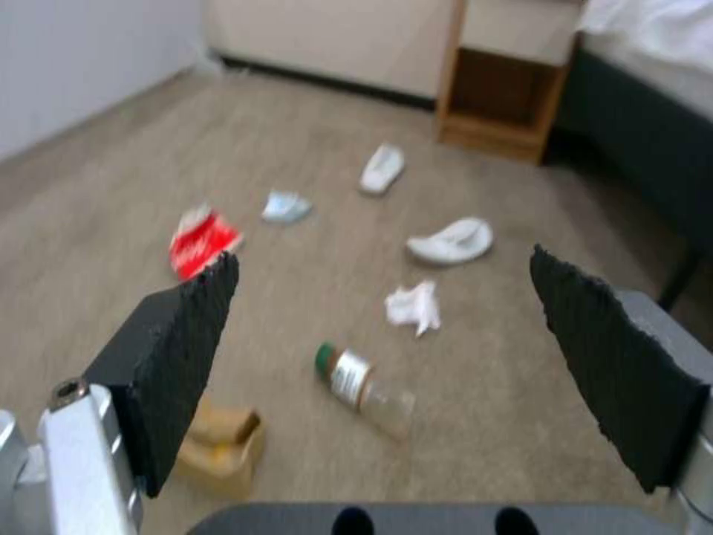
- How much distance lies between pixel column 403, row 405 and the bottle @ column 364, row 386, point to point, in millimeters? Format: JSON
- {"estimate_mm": 63}
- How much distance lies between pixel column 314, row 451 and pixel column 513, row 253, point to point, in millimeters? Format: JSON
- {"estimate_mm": 665}
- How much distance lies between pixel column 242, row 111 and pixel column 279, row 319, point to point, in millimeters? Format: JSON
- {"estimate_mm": 903}
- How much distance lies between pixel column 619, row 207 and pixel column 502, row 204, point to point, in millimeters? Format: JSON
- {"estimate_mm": 444}
